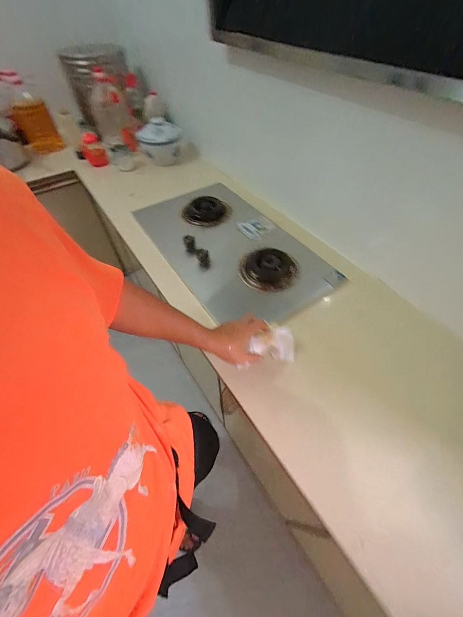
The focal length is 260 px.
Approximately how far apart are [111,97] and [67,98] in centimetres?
21.9

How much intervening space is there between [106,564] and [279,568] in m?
1.219

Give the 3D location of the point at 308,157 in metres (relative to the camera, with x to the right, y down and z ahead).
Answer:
(0.309, -0.603, 1.033)

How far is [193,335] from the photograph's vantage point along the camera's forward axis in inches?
20.06

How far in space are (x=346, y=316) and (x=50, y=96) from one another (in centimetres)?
169.9

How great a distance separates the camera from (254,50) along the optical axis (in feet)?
2.494

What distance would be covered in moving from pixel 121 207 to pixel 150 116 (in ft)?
1.565

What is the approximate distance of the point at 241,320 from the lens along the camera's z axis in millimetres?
602

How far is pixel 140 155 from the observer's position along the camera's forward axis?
4.302 ft

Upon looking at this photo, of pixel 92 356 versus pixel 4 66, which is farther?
pixel 4 66

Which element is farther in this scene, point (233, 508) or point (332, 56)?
point (233, 508)

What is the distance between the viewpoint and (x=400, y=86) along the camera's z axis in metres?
0.554

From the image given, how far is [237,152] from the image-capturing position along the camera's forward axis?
4.063 ft

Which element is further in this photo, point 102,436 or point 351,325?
point 351,325

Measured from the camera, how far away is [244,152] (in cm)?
121.8

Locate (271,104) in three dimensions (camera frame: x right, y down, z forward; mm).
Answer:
(143, -736, 931)

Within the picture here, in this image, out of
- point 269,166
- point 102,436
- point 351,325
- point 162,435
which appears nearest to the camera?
point 102,436

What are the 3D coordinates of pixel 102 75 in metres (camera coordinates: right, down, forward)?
(-0.603, -1.093, 1.210)

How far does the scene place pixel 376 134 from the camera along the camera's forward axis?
0.701m

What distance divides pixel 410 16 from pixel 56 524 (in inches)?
36.86

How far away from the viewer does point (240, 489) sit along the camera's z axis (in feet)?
4.105

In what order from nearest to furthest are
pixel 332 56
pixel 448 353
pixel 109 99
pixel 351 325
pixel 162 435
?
pixel 162 435
pixel 332 56
pixel 448 353
pixel 351 325
pixel 109 99

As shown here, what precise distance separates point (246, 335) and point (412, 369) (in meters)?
0.589
